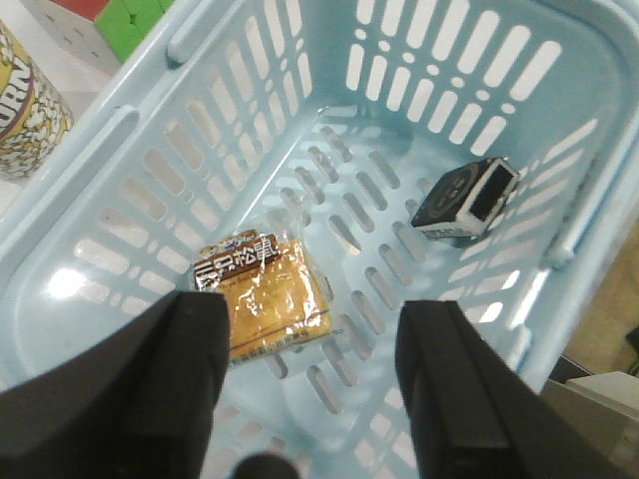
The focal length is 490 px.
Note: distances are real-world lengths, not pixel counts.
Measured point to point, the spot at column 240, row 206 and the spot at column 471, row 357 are 32 cm apart.
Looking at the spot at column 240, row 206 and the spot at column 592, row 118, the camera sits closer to the spot at column 592, row 118.
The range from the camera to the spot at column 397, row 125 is 42 cm.
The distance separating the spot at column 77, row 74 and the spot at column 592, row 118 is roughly 42 cm.
